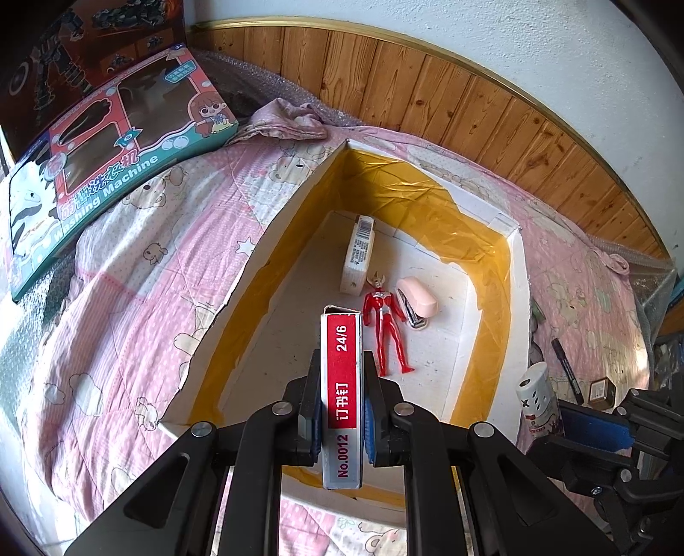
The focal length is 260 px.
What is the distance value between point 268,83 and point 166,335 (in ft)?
1.656

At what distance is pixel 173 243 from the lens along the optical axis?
29.2 cm

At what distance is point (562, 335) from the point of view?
33.7 centimetres

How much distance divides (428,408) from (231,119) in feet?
1.581

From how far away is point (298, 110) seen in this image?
0.428m

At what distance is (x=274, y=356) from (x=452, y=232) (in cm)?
25.4

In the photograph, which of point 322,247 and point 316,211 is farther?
point 322,247

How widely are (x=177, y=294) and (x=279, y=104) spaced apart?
39.5cm

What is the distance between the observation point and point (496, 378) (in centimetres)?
19.5

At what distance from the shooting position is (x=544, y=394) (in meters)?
0.073

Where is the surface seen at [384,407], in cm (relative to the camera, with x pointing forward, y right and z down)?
(8.1, 1.5, 4.0)

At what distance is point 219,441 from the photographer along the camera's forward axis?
0.219 feet

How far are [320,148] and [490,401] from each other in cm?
45.7

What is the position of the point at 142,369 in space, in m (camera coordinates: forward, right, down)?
(0.217, -0.218, 0.087)

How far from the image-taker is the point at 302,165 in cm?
39.8

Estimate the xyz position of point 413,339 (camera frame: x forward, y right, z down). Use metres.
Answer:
(0.291, 0.083, 0.057)

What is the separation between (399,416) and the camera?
3.00 inches

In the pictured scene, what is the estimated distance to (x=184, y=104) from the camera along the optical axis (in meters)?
0.287

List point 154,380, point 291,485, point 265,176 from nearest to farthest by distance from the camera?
point 291,485, point 154,380, point 265,176

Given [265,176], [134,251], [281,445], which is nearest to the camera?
[281,445]

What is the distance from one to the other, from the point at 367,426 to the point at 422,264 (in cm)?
29.2

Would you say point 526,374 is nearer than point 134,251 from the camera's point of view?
Yes

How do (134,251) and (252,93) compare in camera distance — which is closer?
(134,251)
